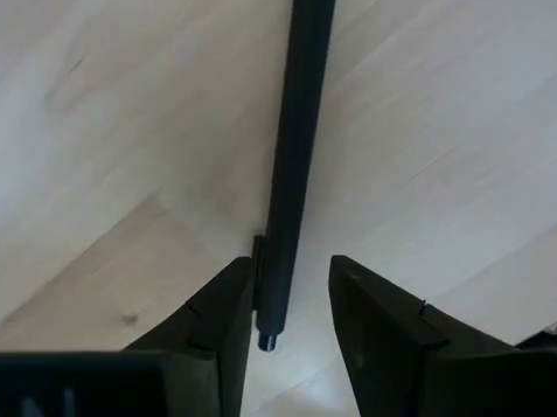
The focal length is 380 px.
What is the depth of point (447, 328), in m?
0.064
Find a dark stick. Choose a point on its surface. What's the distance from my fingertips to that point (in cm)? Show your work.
Where the fingertips would meet: at (288, 277), depth ~ 11.0 cm
Dark stick: at (305, 55), depth ~ 9.8 cm
Forward = object depth - fingertip depth = 9.8 - 11.0 = -1.2 cm
Right of the fingertips ~ 0.3 cm
Down from the fingertips ~ -5.9 cm
Distance = sqrt(forward**2 + right**2 + down**2) = sqrt((-1.2)**2 + 0.3**2 + (-5.9)**2) = 6.0 cm
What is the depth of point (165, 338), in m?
0.062
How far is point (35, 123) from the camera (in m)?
0.104
